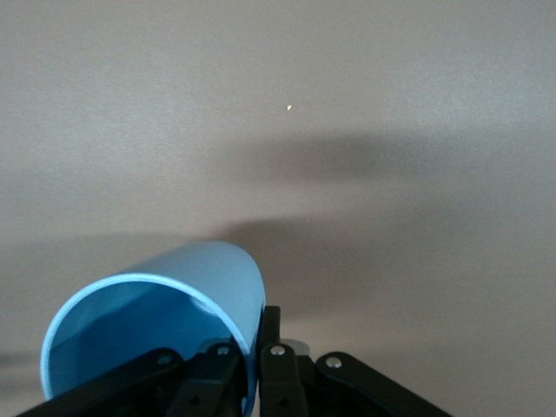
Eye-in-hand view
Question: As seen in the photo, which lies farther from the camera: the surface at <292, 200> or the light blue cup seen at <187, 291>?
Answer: surface at <292, 200>

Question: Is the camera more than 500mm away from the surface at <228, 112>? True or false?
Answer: false

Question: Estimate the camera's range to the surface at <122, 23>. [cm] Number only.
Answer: 20.3

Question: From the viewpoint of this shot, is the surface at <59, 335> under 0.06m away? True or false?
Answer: false

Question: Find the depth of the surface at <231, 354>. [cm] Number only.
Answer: 11.9

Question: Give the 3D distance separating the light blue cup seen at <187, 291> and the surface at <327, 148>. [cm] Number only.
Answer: 14.7

